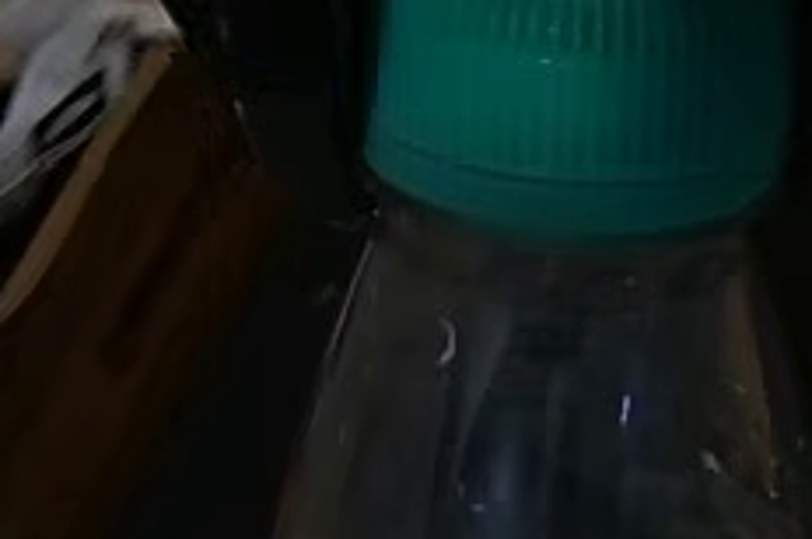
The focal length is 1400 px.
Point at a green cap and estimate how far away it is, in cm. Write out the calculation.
Pixel: (586, 43)
Opposite edges: (379, 63), (789, 63)
Apparent size = 789 - 379 = 410 px
Real size ≈ 2.5 cm
Distance from the camera = focal length × real size / apparent size = 1400 × 2.5 / 410 = 8.5 cm
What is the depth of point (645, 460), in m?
0.096
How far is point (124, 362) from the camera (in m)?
0.610
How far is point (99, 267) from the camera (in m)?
0.567
